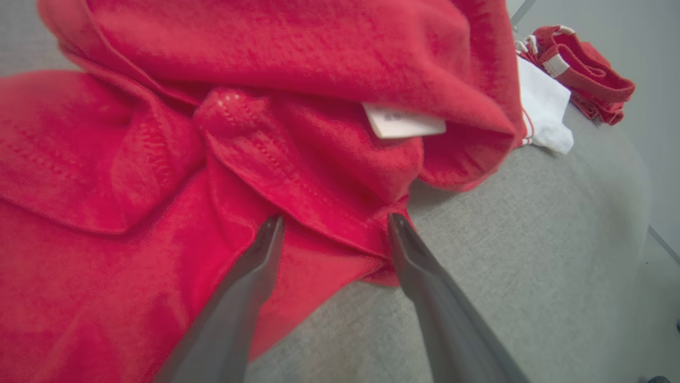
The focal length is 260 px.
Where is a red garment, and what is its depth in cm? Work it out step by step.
Location: (567, 57)
Endpoints: (534, 31), (623, 111)
Span in pixels = √((623 - 534)² + (111 - 31)²) = 120 px
Actual span ≈ 14.9 cm
Distance from the camera = focal length × actual span / span in pixels = 260 × 14.9 / 120 = 32.3 cm
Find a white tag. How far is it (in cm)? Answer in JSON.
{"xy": [397, 124], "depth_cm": 9.0}
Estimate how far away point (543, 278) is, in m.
0.152
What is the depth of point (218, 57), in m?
0.082
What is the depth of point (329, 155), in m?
0.098
